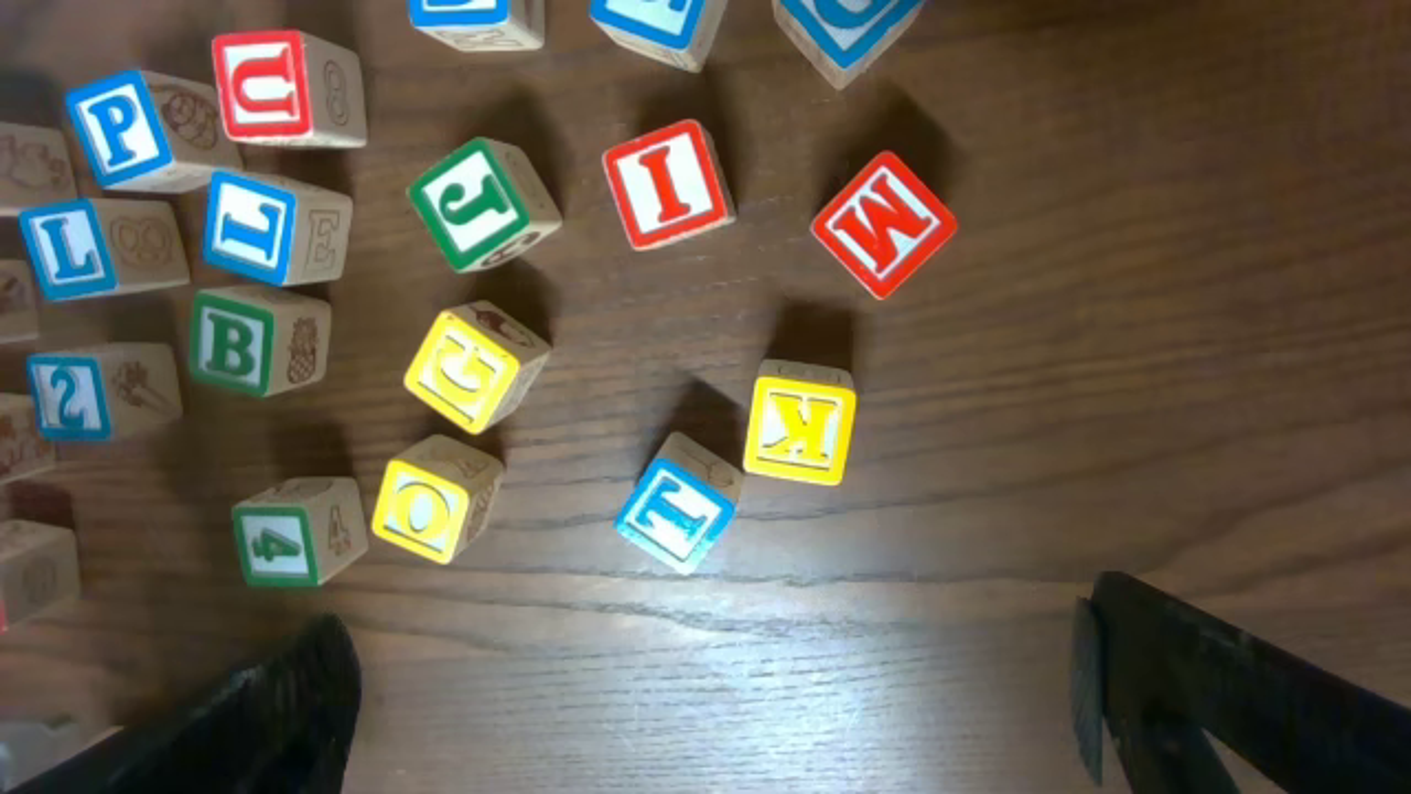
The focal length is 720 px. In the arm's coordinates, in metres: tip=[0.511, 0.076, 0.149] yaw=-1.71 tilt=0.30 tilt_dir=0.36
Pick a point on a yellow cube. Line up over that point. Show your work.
Yellow cube: pixel (805, 398)
Where the gripper would land: (759, 441)
Error right in the picture ~ 0.013 m
Error up in the picture ~ 0.014 m
Picture right, in the arm's axes = (cos(yaw), sin(yaw)) = (cos(-1.71), sin(-1.71)) = (-0.139, -0.990)
Picture up, in the arm's axes = (-sin(yaw), cos(yaw)) = (0.990, -0.139)
Move = error right * picture right + error up * picture up = 0.013 * (-0.139, -0.990) + 0.014 * (0.990, -0.139) = (0.012, -0.015) m
Target = tip + move = (0.511, 0.076) + (0.012, -0.015) = (0.523, 0.061) m
Distance to move = sqrt(0.012**2 + (-0.015)**2) = 0.019 m
Lined up before the move (within 0.02 m)? 0.019 < 0.02, so yes
